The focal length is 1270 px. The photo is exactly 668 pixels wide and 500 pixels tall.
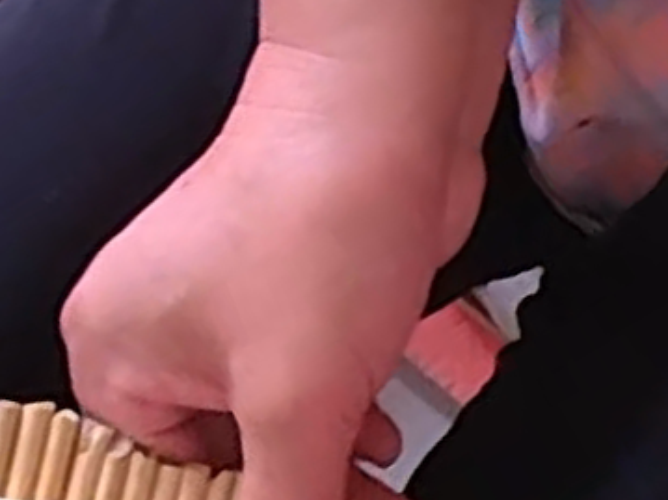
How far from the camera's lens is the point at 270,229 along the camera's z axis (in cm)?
24.0

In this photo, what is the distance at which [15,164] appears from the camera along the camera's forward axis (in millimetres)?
299

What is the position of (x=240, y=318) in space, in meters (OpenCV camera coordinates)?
(-0.017, 0.013, 0.240)

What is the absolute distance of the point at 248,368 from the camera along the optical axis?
240 millimetres

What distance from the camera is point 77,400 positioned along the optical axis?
27.1 cm

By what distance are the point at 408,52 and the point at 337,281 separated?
47mm

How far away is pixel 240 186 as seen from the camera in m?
0.248

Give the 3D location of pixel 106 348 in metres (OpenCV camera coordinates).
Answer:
(-0.045, 0.020, 0.258)

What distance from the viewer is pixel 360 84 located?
243 mm

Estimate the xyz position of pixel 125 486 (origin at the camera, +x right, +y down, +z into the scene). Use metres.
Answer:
(-0.043, 0.048, 0.267)

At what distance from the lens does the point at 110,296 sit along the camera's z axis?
0.849 ft

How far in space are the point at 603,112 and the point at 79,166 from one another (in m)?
0.130

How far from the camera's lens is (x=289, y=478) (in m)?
0.241

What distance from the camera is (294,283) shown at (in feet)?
0.777
